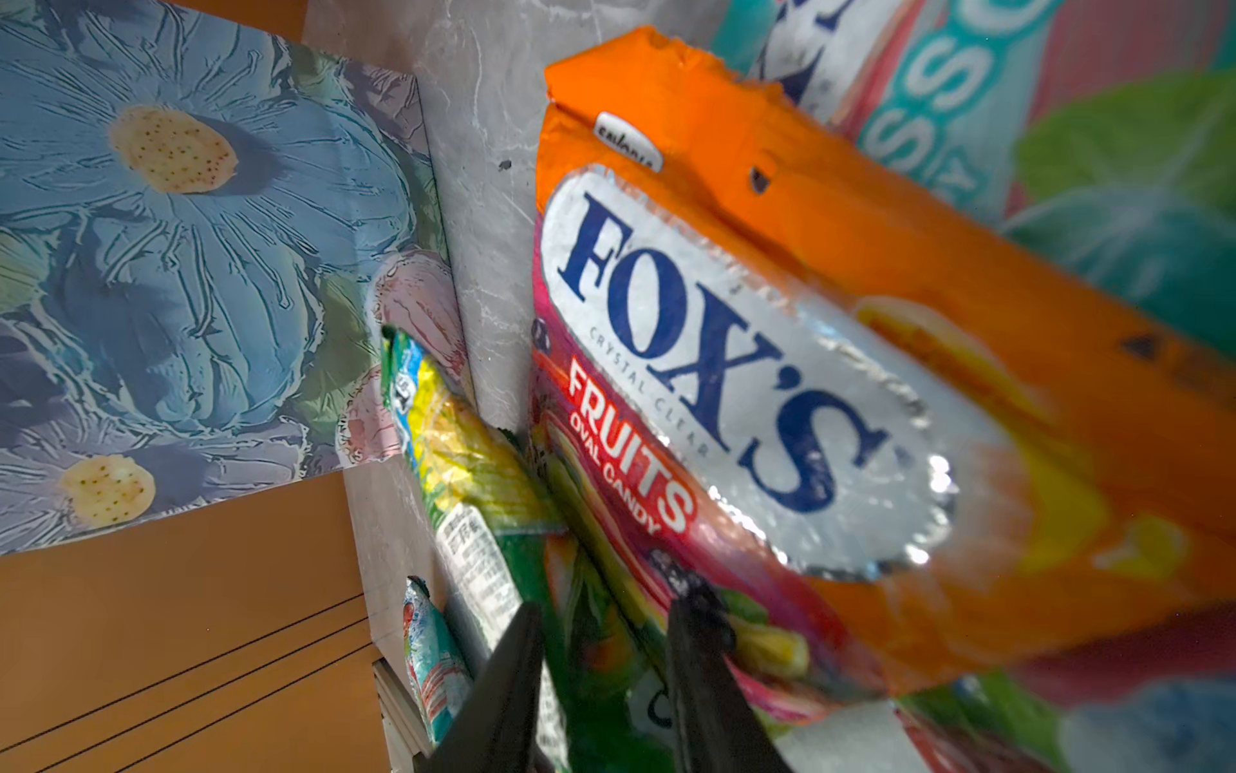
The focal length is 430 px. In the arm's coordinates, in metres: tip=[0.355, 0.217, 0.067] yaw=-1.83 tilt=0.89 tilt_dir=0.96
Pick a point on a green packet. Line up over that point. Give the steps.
Green packet: pixel (508, 545)
Going straight down, the gripper lands at: (652, 595)
Error right in the image ≈ -0.034 m
Error up in the image ≈ 0.003 m
Image right, in the arm's axes = (cos(yaw), sin(yaw)) = (cos(-1.83), sin(-1.83)) = (-0.256, -0.967)
Image up, in the arm's axes = (-sin(yaw), cos(yaw)) = (0.967, -0.256)
Move = error right · image right + error up · image up = -0.034 · (-0.256, -0.967) + 0.003 · (0.967, -0.256) = (0.012, 0.032) m
Goal = tip + move = (0.355, 0.217) + (0.012, 0.032) = (0.367, 0.249) m
Distance to move = √(0.012² + 0.032²) = 0.034 m
Lined up to begin with (within 0.02 m)? 0.034 ≥ 0.02, so no
